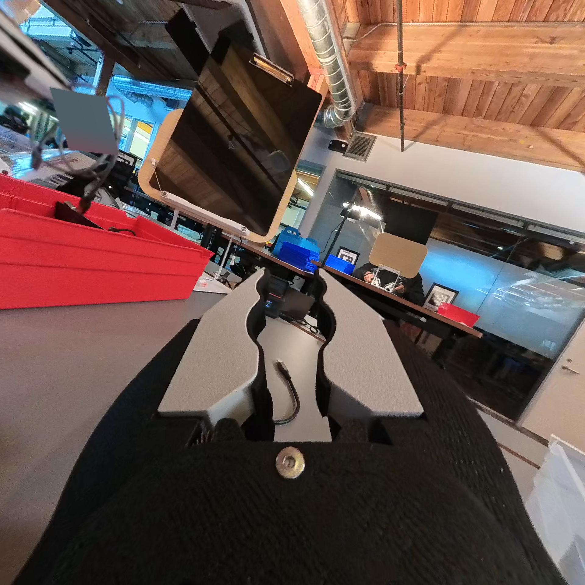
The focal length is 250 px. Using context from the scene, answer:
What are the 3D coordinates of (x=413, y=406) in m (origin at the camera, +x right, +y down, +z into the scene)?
(0.032, 0.030, 0.064)

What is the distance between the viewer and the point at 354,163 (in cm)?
400.6

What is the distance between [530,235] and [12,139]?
15.110 ft

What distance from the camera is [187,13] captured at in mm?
667

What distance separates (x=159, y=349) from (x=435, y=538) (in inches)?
12.07

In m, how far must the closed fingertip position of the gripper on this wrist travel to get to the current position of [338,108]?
3.580

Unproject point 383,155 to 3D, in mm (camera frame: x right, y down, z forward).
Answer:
(1421, -2128, 3822)

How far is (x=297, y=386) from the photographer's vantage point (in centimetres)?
34.0

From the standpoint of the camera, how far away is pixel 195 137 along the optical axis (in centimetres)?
59.2

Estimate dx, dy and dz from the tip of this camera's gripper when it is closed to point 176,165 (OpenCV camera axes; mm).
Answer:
(-273, -285, 426)

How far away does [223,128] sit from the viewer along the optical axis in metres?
0.609

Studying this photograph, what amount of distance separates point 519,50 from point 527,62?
134mm

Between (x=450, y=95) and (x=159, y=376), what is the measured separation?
441.2 centimetres

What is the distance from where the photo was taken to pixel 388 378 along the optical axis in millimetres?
72

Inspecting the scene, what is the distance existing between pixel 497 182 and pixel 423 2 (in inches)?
84.86

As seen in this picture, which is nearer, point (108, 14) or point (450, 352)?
point (450, 352)

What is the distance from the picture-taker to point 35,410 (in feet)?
0.543

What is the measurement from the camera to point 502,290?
3234 mm

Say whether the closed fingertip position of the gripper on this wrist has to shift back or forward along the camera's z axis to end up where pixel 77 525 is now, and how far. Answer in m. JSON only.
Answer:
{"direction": "back", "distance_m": 0.108}

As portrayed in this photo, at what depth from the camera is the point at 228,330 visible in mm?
90

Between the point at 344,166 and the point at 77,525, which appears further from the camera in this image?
the point at 344,166

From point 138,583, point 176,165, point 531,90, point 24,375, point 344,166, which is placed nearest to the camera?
point 138,583

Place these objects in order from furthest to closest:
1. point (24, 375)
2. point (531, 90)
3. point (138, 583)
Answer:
point (531, 90) > point (24, 375) > point (138, 583)

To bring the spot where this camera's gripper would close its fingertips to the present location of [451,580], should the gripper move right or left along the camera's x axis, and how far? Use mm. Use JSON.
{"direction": "right", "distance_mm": 24}

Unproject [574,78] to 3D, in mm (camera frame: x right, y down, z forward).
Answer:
(2309, -1750, 2010)

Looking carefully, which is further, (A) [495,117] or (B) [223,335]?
(A) [495,117]

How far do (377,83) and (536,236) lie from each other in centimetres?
291.7
